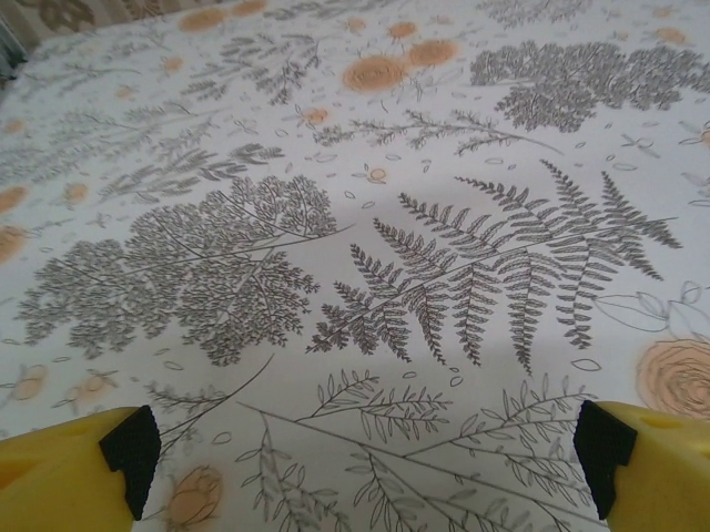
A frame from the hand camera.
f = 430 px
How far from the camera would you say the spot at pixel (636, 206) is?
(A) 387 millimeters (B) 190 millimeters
B
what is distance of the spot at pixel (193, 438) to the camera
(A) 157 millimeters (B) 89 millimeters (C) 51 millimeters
A
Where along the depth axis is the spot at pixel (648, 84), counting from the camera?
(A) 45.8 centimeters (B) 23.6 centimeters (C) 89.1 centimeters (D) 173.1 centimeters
B
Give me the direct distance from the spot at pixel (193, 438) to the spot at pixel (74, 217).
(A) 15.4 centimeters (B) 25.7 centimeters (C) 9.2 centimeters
A
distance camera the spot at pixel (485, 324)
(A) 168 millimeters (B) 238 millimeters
A
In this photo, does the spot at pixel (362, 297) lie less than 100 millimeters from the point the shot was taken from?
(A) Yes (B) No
B
